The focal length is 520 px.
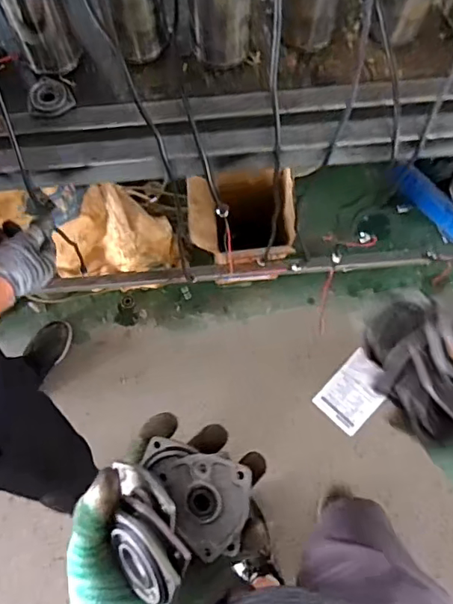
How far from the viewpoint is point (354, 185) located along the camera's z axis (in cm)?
149.7

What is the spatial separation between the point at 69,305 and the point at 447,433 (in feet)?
4.079

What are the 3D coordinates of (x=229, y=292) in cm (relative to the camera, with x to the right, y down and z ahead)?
(0.5, -2.6, 148.5)

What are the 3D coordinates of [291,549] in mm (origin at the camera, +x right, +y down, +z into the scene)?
(166, 633, 1345)

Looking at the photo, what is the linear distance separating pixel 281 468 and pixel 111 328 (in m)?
0.602

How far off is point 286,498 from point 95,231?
0.860 metres

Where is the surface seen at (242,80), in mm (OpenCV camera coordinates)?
(23, -327, 770)

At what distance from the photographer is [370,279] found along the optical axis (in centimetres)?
156.5

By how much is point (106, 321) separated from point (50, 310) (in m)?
0.175

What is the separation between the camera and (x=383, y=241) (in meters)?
1.508

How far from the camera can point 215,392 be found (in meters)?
1.438

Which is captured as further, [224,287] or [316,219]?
[224,287]

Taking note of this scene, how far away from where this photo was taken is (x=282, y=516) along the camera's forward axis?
1.376 m

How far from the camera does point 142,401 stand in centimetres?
141.1

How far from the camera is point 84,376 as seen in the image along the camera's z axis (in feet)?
4.626

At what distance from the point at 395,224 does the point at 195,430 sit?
81.7cm

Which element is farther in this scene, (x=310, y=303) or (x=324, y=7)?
(x=310, y=303)

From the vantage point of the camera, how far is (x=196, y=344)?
4.758ft

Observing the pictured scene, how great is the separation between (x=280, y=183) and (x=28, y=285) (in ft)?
2.671

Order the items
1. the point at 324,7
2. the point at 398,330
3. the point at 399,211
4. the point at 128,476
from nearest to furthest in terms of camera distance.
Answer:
the point at 128,476
the point at 398,330
the point at 324,7
the point at 399,211

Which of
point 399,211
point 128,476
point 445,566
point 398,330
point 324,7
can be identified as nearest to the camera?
point 128,476

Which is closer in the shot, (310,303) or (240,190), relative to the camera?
(240,190)

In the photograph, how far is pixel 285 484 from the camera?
1392 mm
